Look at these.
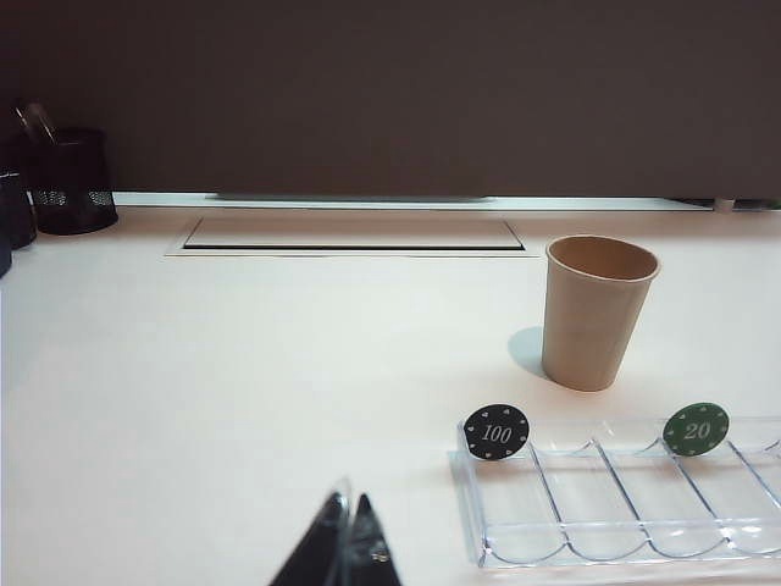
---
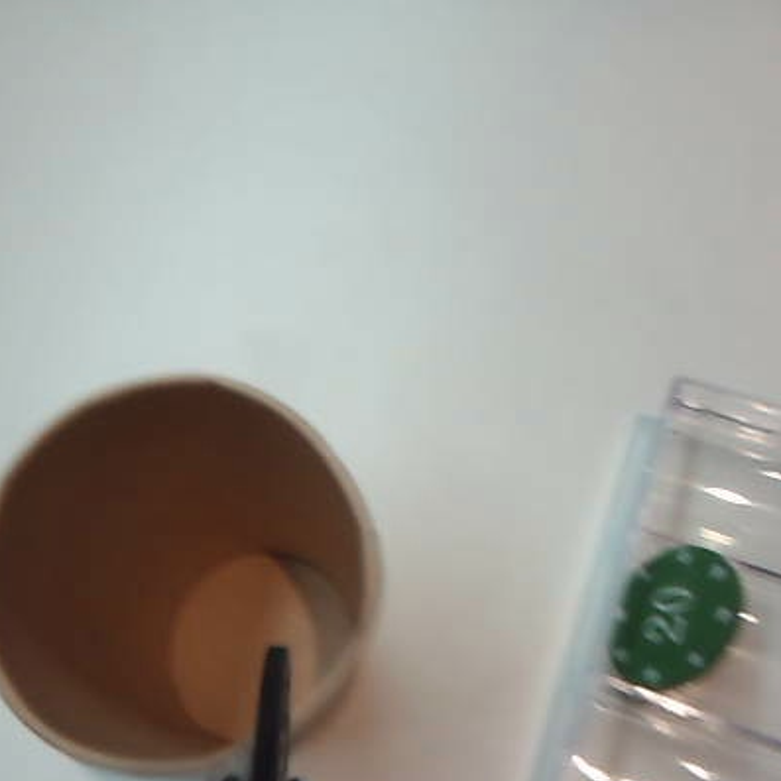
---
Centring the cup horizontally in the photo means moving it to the right.
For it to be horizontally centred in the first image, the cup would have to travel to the left.
